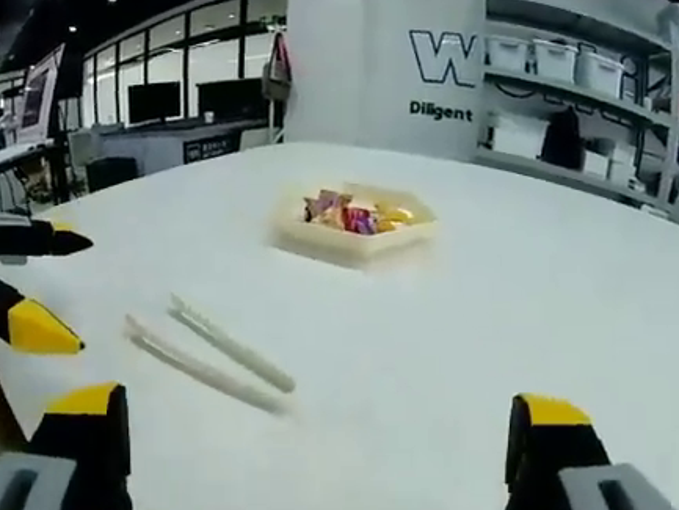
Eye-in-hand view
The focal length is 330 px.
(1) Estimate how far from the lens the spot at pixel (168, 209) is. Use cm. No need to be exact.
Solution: ~48 cm
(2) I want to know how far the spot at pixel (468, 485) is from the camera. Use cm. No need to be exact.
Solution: ~13 cm
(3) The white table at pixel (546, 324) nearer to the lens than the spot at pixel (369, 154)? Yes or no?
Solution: yes
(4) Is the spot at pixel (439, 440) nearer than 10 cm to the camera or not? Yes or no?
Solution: no
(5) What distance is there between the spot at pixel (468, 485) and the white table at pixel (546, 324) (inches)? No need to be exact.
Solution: ~7 in
